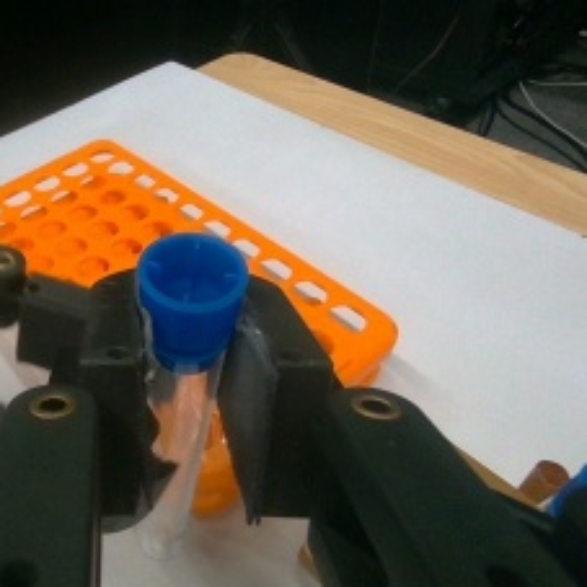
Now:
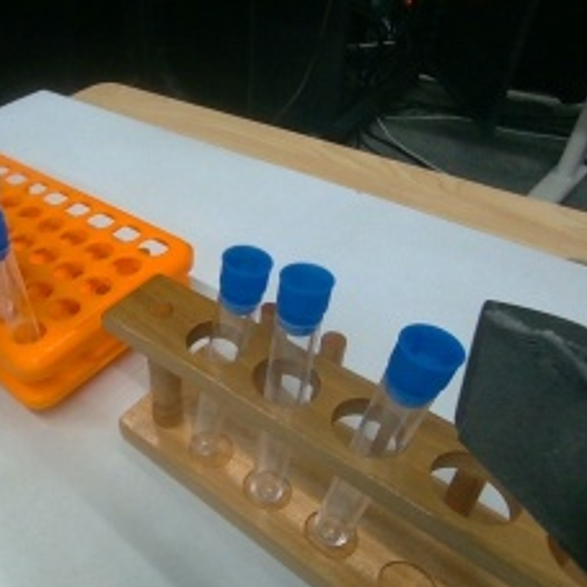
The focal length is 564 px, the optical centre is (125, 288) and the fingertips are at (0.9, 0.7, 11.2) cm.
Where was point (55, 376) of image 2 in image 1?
[226, 479]
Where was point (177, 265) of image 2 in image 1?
[380, 346]
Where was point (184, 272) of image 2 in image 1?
[388, 354]
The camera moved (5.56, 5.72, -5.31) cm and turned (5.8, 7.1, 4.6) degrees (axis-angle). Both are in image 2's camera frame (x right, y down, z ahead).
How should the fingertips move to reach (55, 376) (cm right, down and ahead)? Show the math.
Same point in image 1: (226, 479)
Lens distortion: small
Without the rotation = (226, 479) rotated by (-5.8, -7.1, -4.6) degrees = (175, 535)
Parallax in y = 535 - 376 = 159 px
Pixels from centre = 535 - 288 = 247 px
Depth = (focal length * move down - pixels from centre * move ahead) / parallax = (564 * 5.72 - 247 * (-5.31)) / 159 = (3226.08 - (-1311.57)) / 159 = 4537.65 / 159 = 28.5 cm
Right of the camera = (x - centre x) * depth / focal length = (55 - 125) * 28.5 / 564 = -3.5 cm
Down from the camera = (y - centre y) * depth / focal length = (376 - 288) * 28.5 / 564 = 4.4 cm
Offset = (right, down, depth) - fingertips = (-3.5, 4.4, 28.5) - (0.9, 0.7, 11.2) = (-4.4, 3.7, 17.3) cm
Is that point where the fingertips would close? no
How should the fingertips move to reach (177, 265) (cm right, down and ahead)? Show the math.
Same point in image 1: (380, 346)
Lens distortion: small
Without the rotation = (380, 346) rotated by (-5.8, -7.1, -4.6) degrees = (309, 383)
Parallax in x = 309 - 177 = 132 px
Pixels from centre = 309 - 125 = 184 px
Depth = (focal length * move right - pixels from centre * move ahead) / parallax = (564 * 5.56 - 184 * (-5.31)) / 132 = (3135.84 - (-977.04)) / 132 = 4112.88 / 132 = 31.2 cm
Right of the camera = (x - centre x) * depth / focal length = (177 - 125) * 31.2 / 564 = 2.9 cm
Down from the camera = (y - centre y) * depth / focal length = (265 - 288) * 31.2 / 564 = -1.3 cm
Offset = (right, down, depth) - fingertips = (2.9, -1.3, 31.2) - (0.9, 0.7, 11.2) = (2.0, -2.0, 20.0) cm
Is that point where the fingertips would close? no
